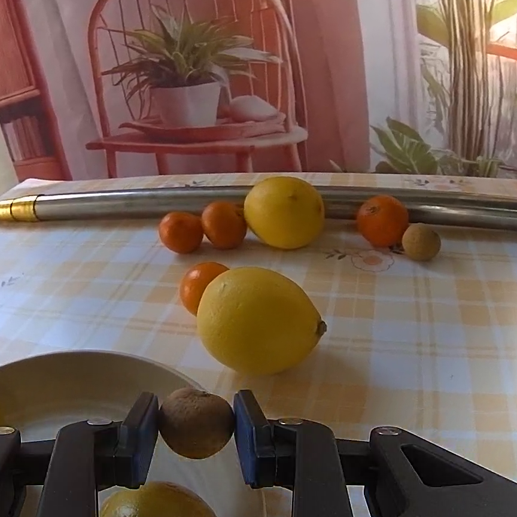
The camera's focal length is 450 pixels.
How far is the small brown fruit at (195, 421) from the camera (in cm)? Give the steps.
Real size ≈ 2.1 cm
Edge pixels: (184, 457), (206, 391)
Apparent size = sqrt((206 - 184)^2 + (457 - 391)^2) = 70 px
Distance = focal length * real size / apparent size = 450 * 2.1 / 70 = 13.5 cm
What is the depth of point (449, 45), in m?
0.53
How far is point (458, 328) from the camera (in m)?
0.23
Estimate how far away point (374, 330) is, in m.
0.25
